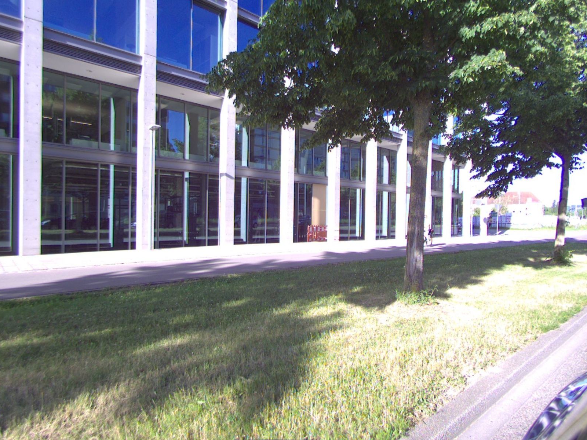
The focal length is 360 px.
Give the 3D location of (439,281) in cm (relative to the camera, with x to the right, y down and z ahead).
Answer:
(332, 135, 851)

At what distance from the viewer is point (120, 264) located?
9.91 metres

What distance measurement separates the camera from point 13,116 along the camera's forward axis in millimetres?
13565

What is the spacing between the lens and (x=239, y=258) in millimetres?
12014

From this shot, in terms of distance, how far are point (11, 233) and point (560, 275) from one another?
18.1 meters

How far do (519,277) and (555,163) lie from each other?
31.7 ft

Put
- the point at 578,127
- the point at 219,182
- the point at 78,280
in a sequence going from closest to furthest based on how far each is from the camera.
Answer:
the point at 78,280 → the point at 578,127 → the point at 219,182

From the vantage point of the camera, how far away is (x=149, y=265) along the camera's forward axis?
1004 centimetres

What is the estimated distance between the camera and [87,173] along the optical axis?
78.4ft

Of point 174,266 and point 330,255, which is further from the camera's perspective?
point 330,255

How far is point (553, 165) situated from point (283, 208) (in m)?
12.1

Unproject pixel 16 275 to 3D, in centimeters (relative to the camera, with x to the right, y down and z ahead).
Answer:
(-636, 123, 806)

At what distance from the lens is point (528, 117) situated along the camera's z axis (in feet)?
38.7

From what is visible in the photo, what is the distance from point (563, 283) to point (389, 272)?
365 centimetres

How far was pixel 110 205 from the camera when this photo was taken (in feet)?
48.0

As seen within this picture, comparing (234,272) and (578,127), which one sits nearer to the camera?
(234,272)

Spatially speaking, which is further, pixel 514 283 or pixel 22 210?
pixel 22 210

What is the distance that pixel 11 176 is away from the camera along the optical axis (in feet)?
40.6

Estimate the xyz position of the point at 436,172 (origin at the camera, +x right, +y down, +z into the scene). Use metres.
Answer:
(12.86, -4.14, 33.68)

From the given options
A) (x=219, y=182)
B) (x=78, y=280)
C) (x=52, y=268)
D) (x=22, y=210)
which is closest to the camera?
(x=78, y=280)

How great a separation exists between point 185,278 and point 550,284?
8.10 metres

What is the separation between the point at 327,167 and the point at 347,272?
49.0 feet

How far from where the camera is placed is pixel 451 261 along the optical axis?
12.3 m
